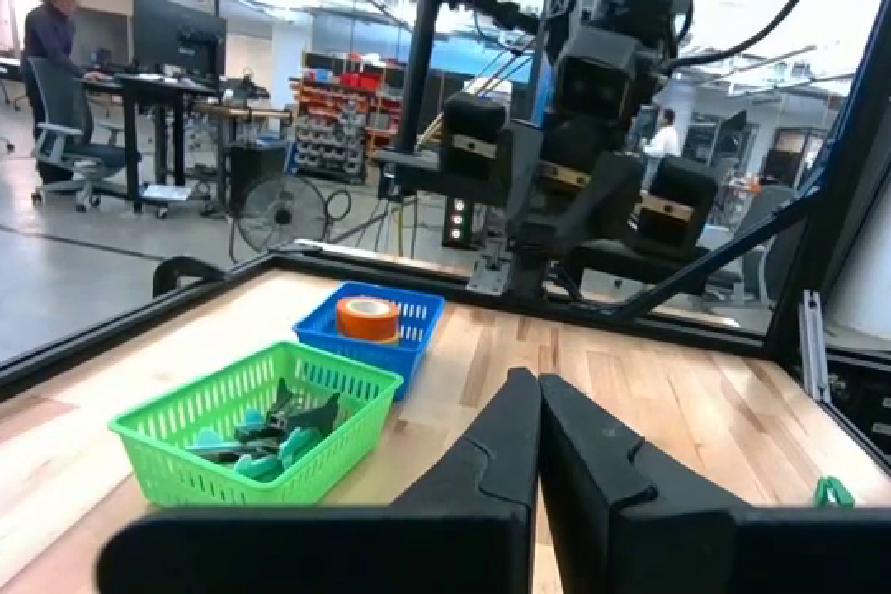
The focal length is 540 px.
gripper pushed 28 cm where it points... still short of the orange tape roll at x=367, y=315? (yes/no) Yes
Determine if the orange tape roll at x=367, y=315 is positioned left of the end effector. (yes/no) Yes
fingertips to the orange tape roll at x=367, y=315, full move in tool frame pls 13.0 cm to the left, 13.5 cm down and 38.9 cm forward
